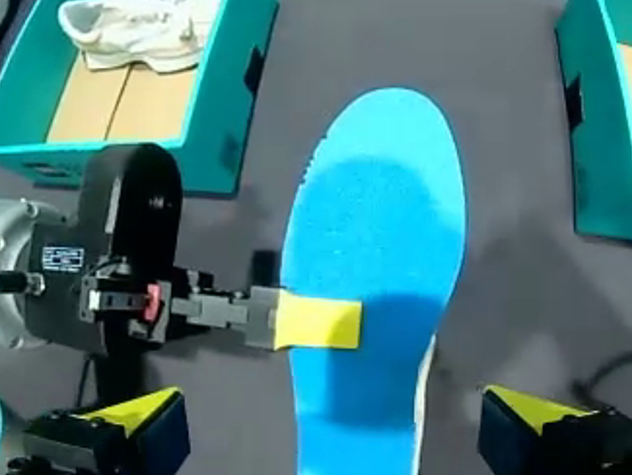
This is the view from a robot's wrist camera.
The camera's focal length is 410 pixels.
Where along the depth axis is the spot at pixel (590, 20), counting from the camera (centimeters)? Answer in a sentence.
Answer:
The estimated depth of the spot at pixel (590, 20) from the camera is 33.2 centimeters.
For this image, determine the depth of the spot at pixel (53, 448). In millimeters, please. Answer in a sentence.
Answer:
The depth of the spot at pixel (53, 448) is 62 millimeters.
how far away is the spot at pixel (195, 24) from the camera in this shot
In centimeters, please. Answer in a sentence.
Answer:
Along the camera's viewing axis, the spot at pixel (195, 24) is 46.2 centimeters out.
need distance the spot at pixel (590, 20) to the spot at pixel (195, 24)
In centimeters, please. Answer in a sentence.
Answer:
A string stretched from the spot at pixel (590, 20) to the spot at pixel (195, 24) would measure 47.2 centimeters.
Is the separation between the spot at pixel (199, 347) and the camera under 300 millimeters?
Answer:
No.
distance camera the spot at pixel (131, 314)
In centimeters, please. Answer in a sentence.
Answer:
Looking through the camera, the spot at pixel (131, 314) is about 17.5 centimeters away.
